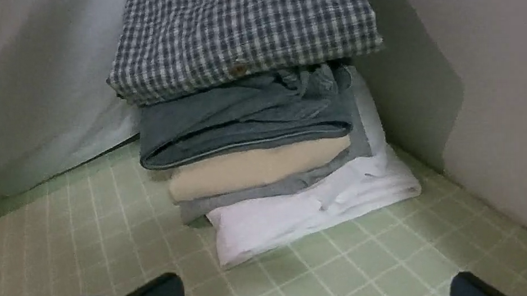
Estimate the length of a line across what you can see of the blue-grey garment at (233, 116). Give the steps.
True size ≈ 20.2 cm
Edges: (140, 134), (345, 96)
Size in the image = √((345 − 140)² + (134 − 96)²) = 208 px
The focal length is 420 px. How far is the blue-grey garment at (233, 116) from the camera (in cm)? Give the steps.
Distance from the camera = focal length × true size ÷ size in the image = 420 × 20.2 ÷ 208 = 40.8 cm
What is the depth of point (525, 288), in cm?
35.0
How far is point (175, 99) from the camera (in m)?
0.375
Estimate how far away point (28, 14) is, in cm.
40.6
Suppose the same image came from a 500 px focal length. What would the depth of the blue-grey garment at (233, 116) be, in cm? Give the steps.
Distance from the camera = focal length × true size ÷ size in the image = 500 × 20.2 ÷ 208 = 48.6 cm
